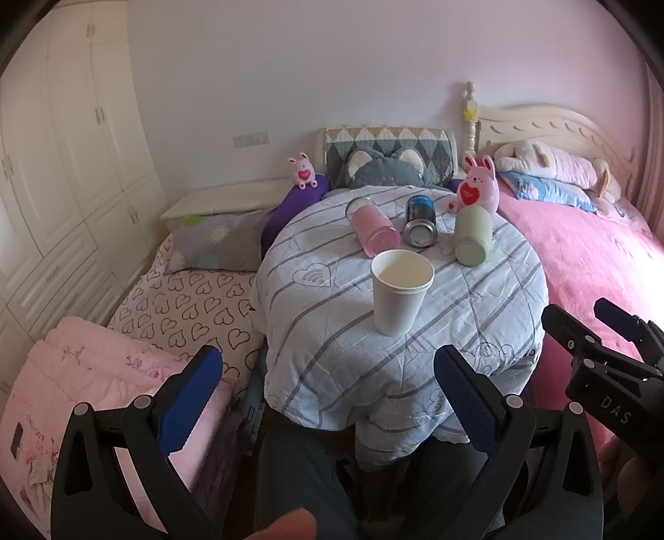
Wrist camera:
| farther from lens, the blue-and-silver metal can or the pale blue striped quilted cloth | The blue-and-silver metal can |
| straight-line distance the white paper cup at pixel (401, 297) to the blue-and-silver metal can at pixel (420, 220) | 22.1cm |
